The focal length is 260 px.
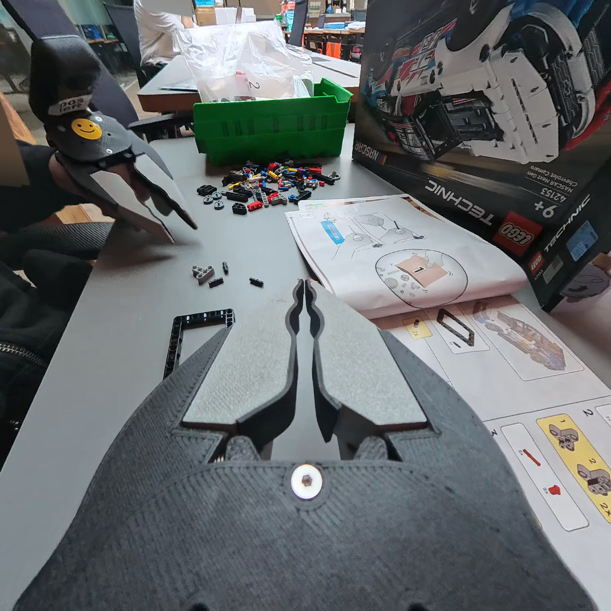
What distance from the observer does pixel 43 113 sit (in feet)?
0.849

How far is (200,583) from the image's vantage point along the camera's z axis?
3.8cm

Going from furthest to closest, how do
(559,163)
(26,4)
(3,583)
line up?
(26,4), (559,163), (3,583)

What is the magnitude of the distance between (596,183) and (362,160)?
362 mm

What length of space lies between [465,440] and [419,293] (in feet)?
0.616

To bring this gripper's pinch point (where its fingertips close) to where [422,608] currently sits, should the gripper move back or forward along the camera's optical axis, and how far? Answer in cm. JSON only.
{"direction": "back", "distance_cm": 11.6}

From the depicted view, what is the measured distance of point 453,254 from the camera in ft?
0.866

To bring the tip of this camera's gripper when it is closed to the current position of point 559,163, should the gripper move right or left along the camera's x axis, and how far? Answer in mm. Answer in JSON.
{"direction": "right", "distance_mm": 242}

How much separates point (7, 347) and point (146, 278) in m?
0.123

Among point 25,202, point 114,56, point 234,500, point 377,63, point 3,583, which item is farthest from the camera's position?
point 114,56

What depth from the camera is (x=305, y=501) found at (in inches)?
1.86

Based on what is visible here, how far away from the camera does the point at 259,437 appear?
6.9 cm

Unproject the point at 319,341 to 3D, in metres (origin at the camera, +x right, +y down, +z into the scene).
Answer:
(0.005, 0.013, 0.091)

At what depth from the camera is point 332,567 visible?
0.040 metres

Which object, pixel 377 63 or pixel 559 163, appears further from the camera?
pixel 377 63

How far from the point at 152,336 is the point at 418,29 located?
48.0 cm

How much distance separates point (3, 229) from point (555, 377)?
0.659 m

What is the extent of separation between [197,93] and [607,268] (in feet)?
2.546

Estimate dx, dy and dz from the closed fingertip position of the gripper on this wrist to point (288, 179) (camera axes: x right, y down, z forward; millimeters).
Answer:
(-30, -209, 304)

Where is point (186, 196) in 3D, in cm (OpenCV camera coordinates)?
(-19.9, -18.2, 42.9)

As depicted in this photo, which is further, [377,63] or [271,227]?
[377,63]

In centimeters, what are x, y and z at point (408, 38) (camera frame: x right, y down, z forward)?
(13.6, -35.2, 33.9)

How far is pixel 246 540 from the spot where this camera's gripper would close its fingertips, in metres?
0.123

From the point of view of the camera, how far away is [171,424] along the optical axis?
2.52 inches

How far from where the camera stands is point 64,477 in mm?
166

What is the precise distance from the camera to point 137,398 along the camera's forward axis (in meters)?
0.200

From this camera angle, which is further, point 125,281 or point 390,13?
point 390,13
